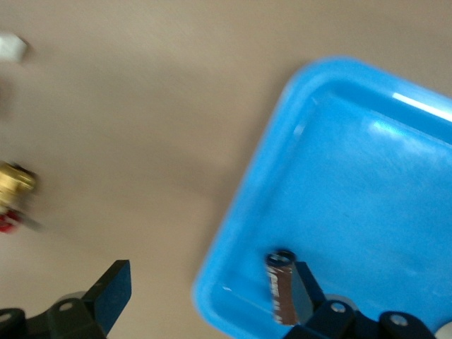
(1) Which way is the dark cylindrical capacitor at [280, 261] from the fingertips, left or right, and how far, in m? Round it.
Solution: 0.06 m to the right.
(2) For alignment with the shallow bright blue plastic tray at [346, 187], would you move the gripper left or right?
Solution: Right.
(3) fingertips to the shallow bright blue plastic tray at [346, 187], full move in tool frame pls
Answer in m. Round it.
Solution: 0.11 m to the right, then 0.04 m up, then 0.07 m forward.
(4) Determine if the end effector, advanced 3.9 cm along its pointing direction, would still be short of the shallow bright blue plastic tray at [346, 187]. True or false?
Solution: True.
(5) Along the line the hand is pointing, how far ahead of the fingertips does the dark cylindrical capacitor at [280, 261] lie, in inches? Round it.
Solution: 3 in.
